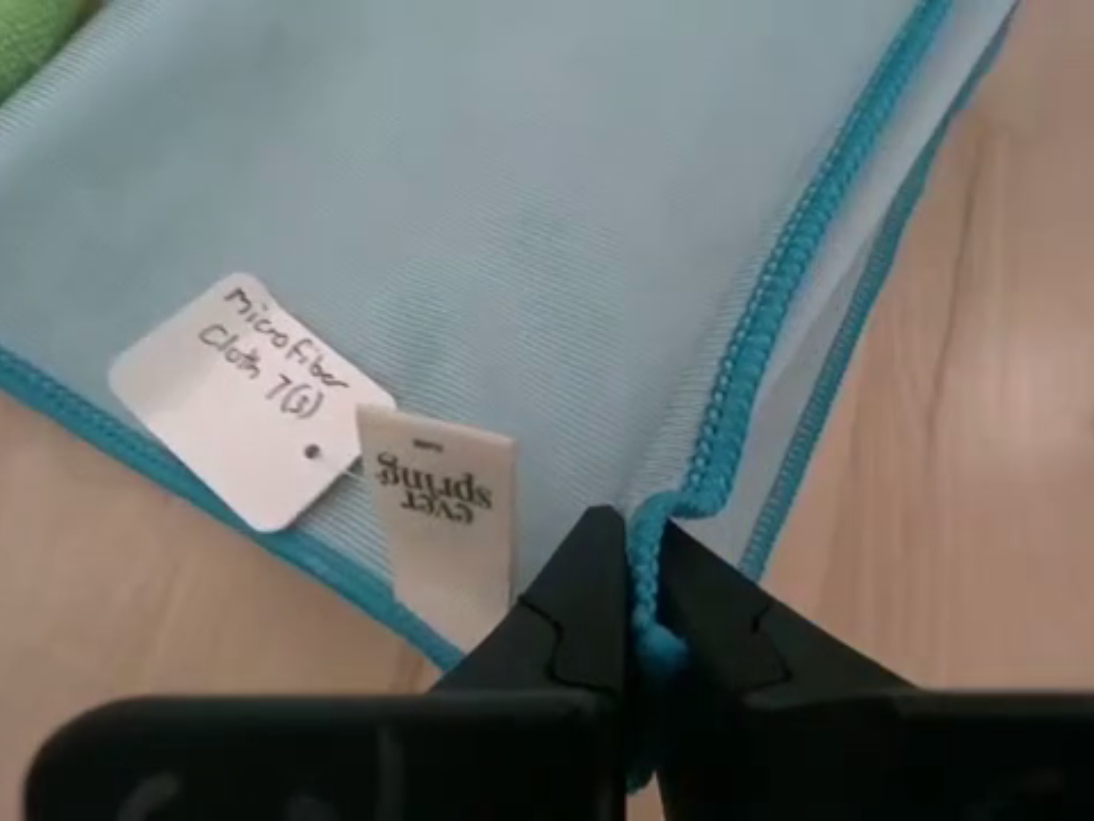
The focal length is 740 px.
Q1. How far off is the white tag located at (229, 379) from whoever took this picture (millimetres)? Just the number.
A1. 145

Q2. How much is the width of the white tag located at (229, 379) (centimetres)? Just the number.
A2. 4.6

